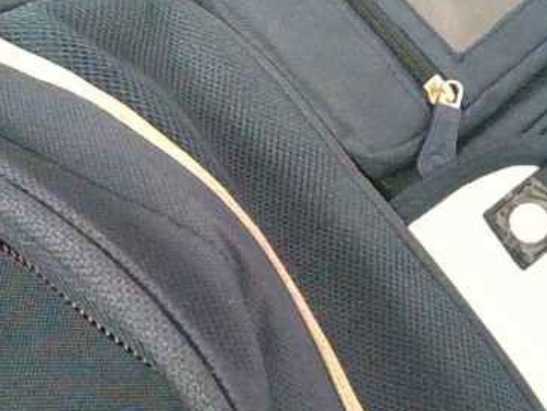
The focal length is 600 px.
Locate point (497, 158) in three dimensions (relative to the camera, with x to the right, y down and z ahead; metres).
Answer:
(0.087, -0.018, 0.238)

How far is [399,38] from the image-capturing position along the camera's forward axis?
249mm

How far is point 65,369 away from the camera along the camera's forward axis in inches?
7.09

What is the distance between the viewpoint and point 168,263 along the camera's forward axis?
0.319 ft

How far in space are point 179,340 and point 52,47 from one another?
9.4cm

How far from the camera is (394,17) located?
25.1 cm

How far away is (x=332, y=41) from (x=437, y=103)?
0.048 metres

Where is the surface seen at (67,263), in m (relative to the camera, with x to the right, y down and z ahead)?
(-0.032, 0.009, 0.089)

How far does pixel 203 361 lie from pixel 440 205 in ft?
0.527

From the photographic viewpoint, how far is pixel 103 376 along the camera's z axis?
181 mm

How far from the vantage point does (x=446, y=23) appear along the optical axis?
255 mm

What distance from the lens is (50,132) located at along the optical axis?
4.68 inches

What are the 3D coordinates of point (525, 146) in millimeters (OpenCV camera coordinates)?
(99, -23, 242)

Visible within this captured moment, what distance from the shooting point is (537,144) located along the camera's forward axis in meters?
0.243

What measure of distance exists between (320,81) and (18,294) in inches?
5.37

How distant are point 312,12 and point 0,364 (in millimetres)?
177

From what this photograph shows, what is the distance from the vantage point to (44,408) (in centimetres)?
17.7
